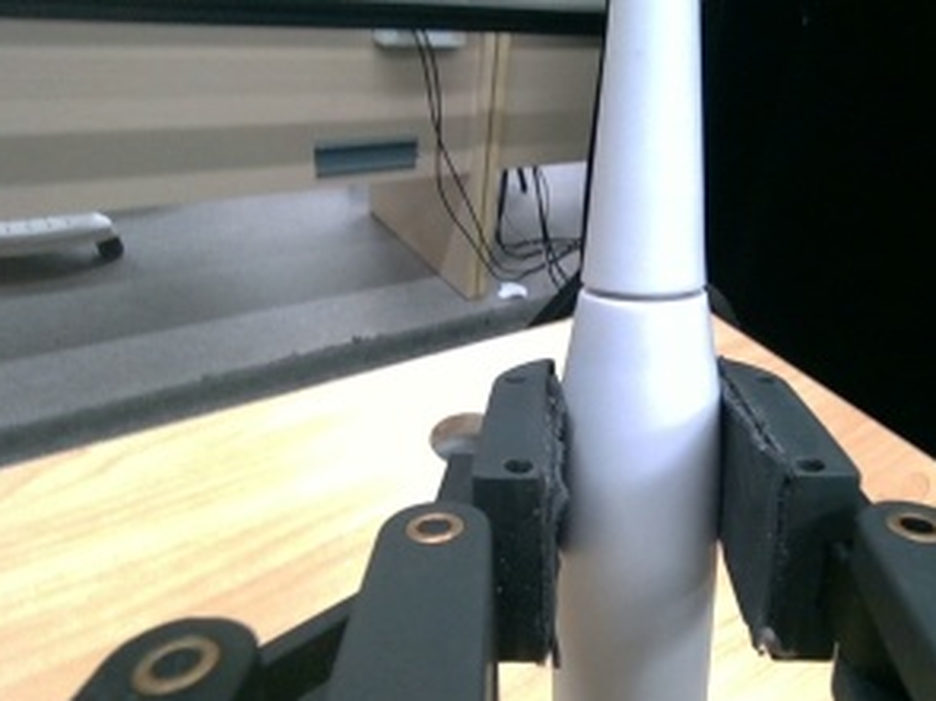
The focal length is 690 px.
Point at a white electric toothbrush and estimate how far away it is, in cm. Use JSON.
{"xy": [639, 382], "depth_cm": 9.0}
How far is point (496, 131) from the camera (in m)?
1.509
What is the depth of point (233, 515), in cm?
32.6
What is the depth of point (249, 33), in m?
1.140
